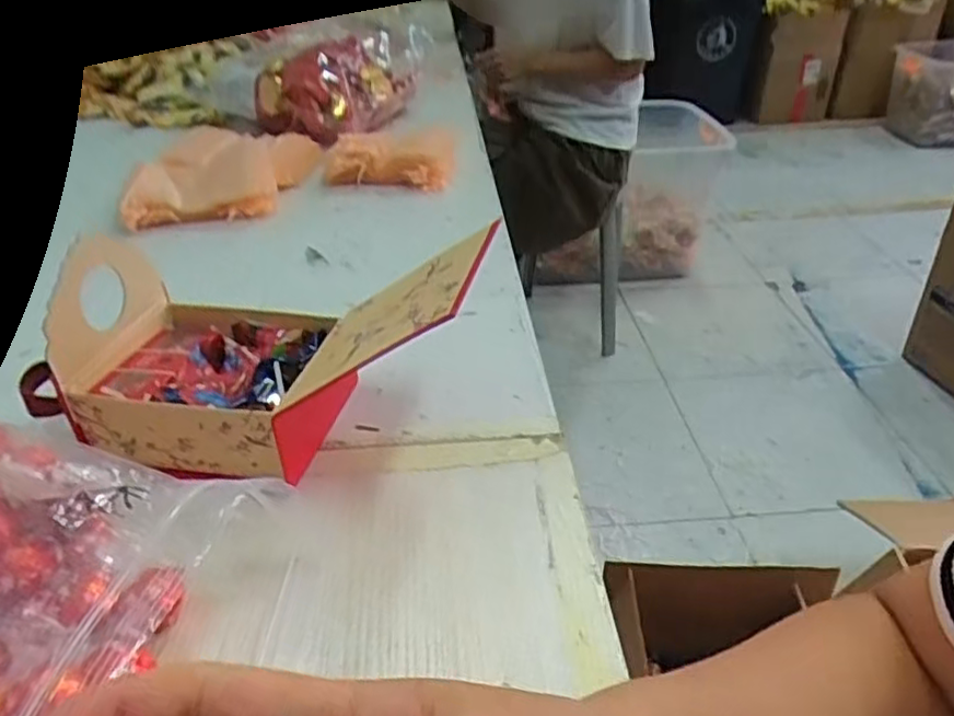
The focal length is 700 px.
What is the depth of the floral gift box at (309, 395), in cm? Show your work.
Endpoints: (44, 315), (466, 297)
Physical size ≈ 26.6 cm
Size in the image = sqrt((466 - 44)^2 + (315 - 297)^2) = 422 px
Depth = focal length * physical size / size in the image = 700 * 26.6 / 422 = 44.1 cm
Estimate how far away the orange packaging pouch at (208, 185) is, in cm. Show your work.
Endpoints: (127, 183), (321, 161)
Physical size ≈ 23.4 cm
Size in the image = sqrt((321 - 127)^2 + (183 - 161)^2) = 195 px
Depth = focal length * physical size / size in the image = 700 * 23.4 / 195 = 84.0 cm
